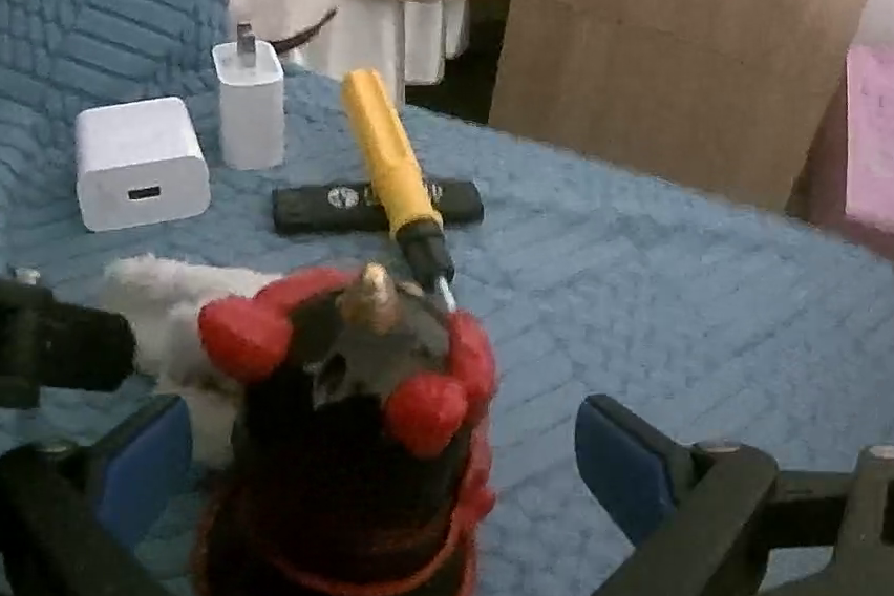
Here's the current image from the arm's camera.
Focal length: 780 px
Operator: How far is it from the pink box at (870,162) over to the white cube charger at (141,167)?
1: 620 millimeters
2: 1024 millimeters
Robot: 2
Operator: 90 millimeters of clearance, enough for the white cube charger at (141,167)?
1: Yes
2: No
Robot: 1
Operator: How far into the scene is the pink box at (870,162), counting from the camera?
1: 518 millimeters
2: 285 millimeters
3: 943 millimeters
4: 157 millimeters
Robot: 3
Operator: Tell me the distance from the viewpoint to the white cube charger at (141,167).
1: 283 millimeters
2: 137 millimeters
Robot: 1
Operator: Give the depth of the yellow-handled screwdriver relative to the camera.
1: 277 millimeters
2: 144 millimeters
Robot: 1
